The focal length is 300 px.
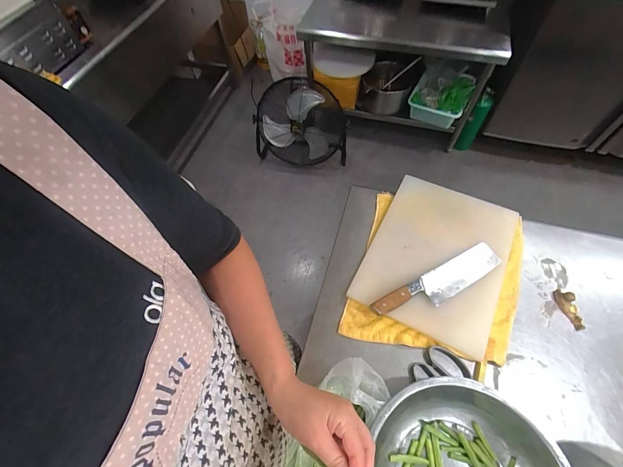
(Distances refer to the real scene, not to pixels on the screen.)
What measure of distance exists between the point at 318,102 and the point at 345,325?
1312 millimetres

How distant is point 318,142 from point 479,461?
1553mm

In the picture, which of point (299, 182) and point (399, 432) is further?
point (299, 182)

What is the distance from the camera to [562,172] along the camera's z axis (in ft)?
5.618

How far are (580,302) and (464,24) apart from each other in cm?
132.9

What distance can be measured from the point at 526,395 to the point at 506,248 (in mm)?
291

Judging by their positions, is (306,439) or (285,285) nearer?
(306,439)

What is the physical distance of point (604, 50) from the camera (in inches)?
52.28

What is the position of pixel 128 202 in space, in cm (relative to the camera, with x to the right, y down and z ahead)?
(-12.8, -2.2, 21.0)

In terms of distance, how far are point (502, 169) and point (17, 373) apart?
2.179 meters

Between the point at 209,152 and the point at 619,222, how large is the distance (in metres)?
2.557

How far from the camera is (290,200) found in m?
1.766

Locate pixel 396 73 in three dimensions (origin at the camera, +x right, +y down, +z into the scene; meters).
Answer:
(0.527, -0.990, 1.846)

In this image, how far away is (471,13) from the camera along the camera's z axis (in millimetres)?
1320

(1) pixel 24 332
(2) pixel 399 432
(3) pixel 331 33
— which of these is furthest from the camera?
(3) pixel 331 33

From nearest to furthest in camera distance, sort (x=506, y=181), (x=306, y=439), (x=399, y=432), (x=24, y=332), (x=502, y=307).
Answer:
1. (x=24, y=332)
2. (x=306, y=439)
3. (x=399, y=432)
4. (x=502, y=307)
5. (x=506, y=181)

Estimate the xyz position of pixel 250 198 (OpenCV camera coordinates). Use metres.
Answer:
(-0.370, -0.209, 1.803)

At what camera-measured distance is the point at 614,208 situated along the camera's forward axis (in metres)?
1.695

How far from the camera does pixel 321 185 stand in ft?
6.108

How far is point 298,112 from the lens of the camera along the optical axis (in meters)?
1.605

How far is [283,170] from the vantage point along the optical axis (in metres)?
1.903

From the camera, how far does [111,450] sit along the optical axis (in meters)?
0.178

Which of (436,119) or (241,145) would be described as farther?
(241,145)
